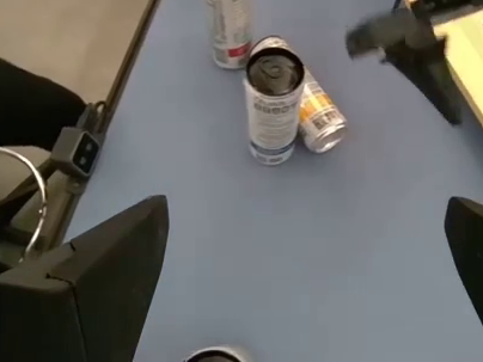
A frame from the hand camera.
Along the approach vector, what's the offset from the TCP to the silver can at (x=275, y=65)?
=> 26.3 cm
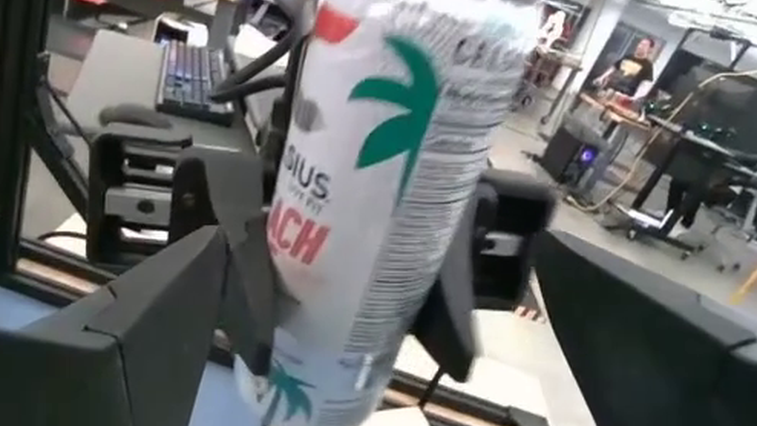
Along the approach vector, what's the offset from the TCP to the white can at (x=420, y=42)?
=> 1.4 cm
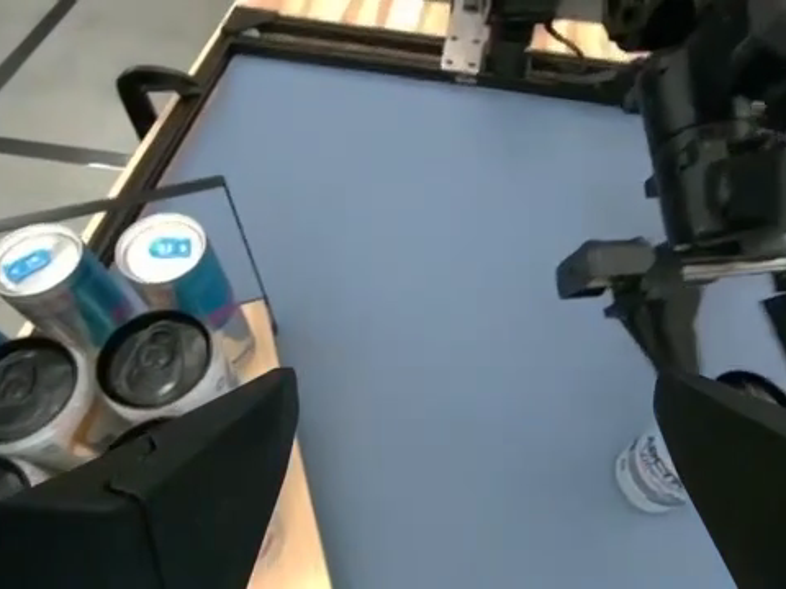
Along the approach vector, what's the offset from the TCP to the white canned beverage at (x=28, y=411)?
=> 10.8 cm
